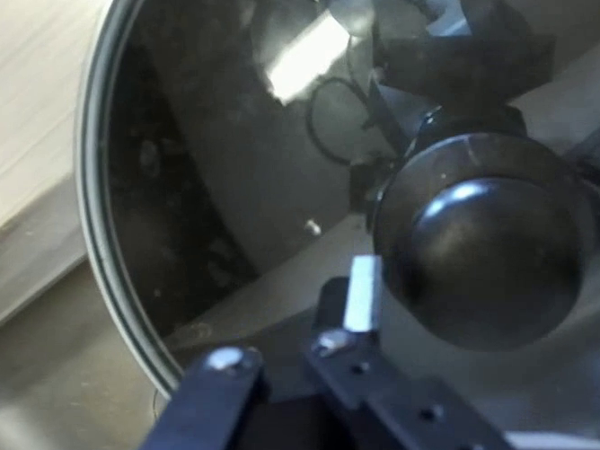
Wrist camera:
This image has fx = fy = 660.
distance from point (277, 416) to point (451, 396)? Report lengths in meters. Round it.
Approx. 0.03m

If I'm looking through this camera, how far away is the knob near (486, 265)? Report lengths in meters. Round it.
Approx. 0.15m

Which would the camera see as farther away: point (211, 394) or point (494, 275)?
Point (494, 275)

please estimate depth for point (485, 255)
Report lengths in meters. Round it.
Approx. 0.15m

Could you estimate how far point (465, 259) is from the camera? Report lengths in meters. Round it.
Approx. 0.15m

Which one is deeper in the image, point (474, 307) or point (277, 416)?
Point (474, 307)

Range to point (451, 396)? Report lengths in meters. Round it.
Approx. 0.10m

